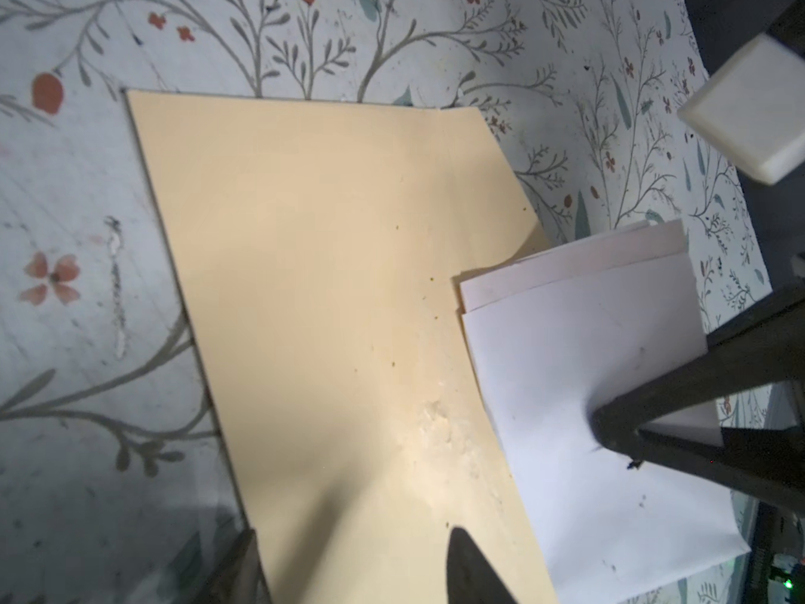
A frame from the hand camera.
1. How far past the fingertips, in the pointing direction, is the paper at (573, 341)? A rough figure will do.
about 7cm
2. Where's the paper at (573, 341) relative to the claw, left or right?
right
